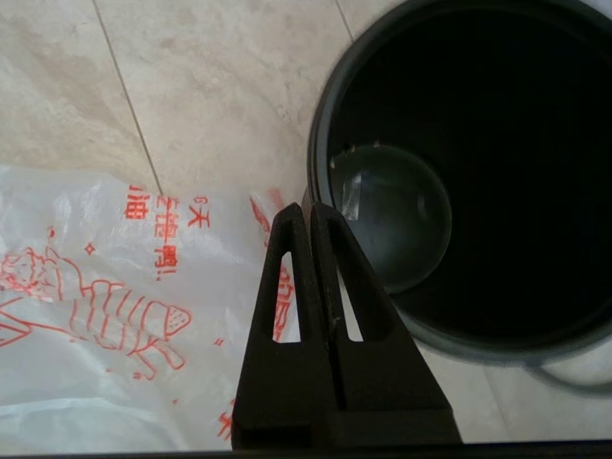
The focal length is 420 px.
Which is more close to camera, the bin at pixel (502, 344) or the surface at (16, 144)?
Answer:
bin at pixel (502, 344)
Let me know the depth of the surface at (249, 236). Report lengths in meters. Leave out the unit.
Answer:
0.392
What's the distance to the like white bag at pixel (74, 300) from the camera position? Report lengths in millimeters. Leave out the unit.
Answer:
393
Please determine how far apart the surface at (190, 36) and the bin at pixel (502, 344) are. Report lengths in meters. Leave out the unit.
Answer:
0.506
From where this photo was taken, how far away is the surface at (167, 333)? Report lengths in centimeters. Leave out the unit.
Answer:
41.2
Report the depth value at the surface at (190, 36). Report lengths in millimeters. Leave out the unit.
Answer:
538
